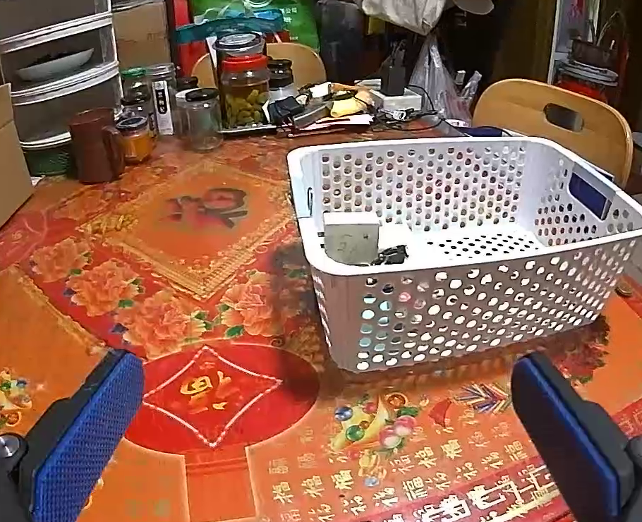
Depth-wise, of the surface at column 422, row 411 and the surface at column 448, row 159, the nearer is the surface at column 422, row 411.
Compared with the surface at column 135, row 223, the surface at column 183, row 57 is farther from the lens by 59.9cm.
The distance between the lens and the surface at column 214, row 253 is 50.2cm.
